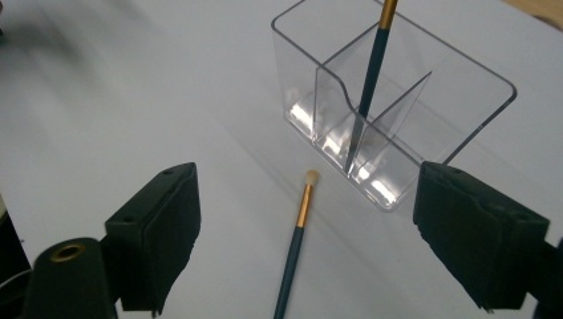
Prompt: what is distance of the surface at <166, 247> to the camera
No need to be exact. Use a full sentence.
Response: The surface at <166, 247> appears at a camera distance of 0.07 metres.

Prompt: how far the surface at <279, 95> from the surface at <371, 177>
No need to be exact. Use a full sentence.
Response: The estimated distance from the surface at <371, 177> to the surface at <279, 95> is 0.13 metres.

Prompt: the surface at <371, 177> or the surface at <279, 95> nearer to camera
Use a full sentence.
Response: In this photo, of the surface at <371, 177> and the surface at <279, 95>, the one closer to the camera is the surface at <371, 177>.

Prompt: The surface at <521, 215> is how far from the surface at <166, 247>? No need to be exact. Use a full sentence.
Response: A string stretched from the surface at <166, 247> to the surface at <521, 215> would measure 0.08 metres.

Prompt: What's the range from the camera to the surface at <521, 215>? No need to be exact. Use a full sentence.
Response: The surface at <521, 215> sits 0.06 metres from the camera.

